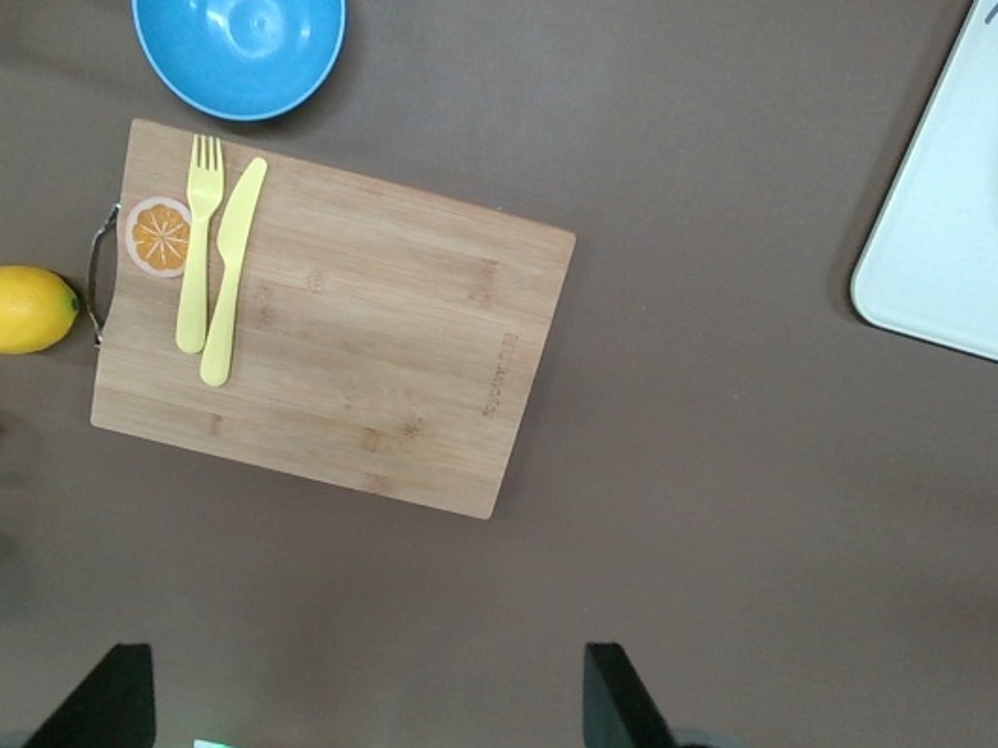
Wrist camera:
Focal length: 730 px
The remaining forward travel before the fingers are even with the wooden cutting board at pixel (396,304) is 395 millimetres.
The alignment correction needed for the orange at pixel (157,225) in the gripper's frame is 180 millimetres left and 145 millimetres up.
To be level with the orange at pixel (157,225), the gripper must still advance 380 millimetres.
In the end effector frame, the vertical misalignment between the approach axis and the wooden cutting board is 87 millimetres up.
